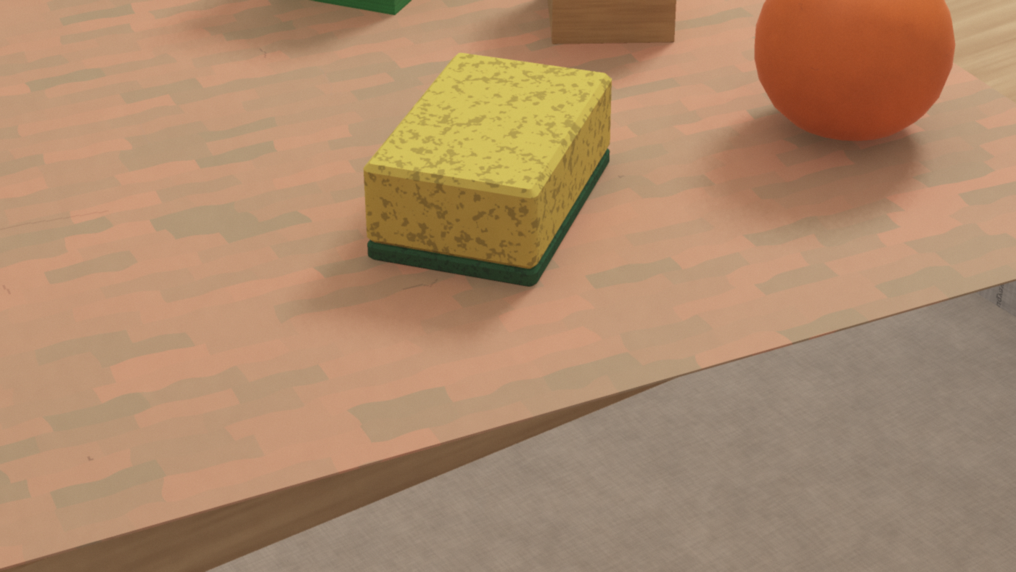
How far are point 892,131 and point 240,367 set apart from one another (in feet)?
0.807

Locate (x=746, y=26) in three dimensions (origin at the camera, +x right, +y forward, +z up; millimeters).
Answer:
(95, 756, 103)

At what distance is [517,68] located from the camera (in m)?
0.647

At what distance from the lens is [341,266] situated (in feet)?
1.986

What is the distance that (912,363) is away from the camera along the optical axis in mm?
2006

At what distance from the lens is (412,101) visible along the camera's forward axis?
70.2cm

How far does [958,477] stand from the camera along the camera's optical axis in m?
1.842

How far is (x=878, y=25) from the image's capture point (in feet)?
2.075

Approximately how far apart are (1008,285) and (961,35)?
1.378m

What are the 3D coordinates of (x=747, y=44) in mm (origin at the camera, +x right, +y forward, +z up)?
(93, 742, 94)

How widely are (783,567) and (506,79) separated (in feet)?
3.833

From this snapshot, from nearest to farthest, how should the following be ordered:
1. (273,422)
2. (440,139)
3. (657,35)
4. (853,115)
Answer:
(273,422) → (440,139) → (853,115) → (657,35)

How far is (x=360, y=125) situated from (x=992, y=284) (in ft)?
0.758

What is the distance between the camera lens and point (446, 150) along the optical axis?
0.598 meters

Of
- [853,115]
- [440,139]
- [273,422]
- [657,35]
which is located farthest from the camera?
[657,35]

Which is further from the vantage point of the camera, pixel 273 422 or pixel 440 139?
pixel 440 139

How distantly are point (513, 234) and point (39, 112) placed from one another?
21.1cm

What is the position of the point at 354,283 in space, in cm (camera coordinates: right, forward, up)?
(-4.8, 59.6, 0.1)

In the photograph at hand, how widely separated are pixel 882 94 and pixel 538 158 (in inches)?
5.02

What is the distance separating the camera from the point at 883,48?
63.3cm

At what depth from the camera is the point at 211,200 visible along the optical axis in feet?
2.102
